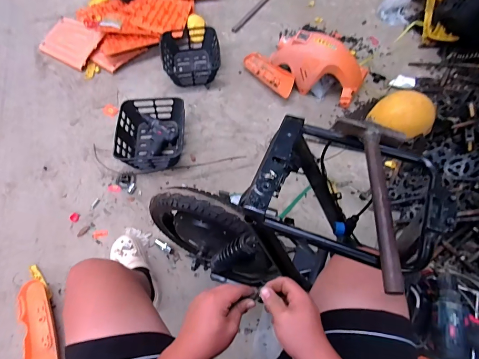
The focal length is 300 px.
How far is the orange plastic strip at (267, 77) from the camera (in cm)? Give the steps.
Endpoints: (246, 55), (292, 89)
Physical size ≈ 28.8 cm
Size in the image = sqrt((292 - 246)^2 + (89 - 55)^2) = 57 px
Distance = focal length * physical size / size in the image = 300 * 28.8 / 57 = 151.6 cm
